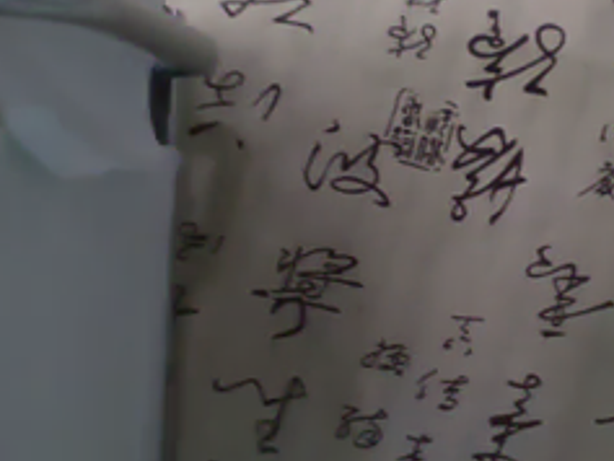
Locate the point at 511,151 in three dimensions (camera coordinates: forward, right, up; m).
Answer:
(0.497, 0.088, 0.034)

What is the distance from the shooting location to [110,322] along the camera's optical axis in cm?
41.1

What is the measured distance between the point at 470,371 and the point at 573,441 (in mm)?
54

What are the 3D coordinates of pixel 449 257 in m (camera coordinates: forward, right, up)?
(0.502, 0.061, -0.012)

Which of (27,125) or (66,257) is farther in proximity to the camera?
(66,257)

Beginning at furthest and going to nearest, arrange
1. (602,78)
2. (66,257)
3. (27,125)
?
(602,78), (66,257), (27,125)

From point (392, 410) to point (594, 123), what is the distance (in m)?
0.152

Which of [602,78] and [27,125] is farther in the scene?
[602,78]

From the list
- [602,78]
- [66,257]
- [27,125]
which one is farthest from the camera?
[602,78]

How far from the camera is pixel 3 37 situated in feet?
1.054

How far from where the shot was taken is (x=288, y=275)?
514mm

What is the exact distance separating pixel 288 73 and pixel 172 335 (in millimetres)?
123

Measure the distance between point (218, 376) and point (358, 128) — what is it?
4.86 inches

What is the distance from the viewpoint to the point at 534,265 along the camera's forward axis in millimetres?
496

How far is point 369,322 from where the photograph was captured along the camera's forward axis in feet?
1.669

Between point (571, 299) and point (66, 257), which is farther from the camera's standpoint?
point (571, 299)

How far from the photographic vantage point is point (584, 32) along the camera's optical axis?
1.606 ft

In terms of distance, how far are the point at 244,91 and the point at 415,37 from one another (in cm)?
7.8

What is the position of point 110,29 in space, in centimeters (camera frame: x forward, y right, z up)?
(32.2, -5.2, 5.4)

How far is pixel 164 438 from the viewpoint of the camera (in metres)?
0.523

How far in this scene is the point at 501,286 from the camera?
0.499 meters

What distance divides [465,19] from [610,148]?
3.31 inches

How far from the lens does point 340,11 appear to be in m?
0.507
